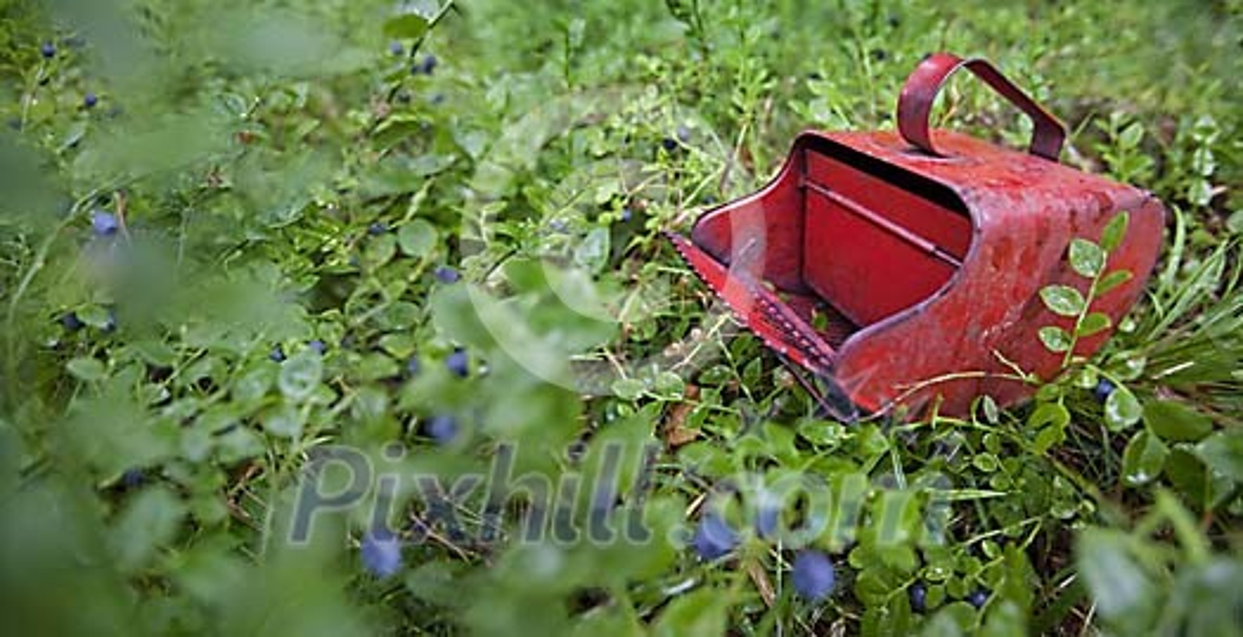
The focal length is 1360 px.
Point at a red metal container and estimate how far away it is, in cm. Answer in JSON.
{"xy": [922, 256], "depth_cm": 63.5}
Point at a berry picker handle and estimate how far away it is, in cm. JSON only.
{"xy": [986, 72], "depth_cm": 64.4}
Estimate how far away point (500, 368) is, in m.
0.417
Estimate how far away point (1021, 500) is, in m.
0.581
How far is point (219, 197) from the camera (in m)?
0.612
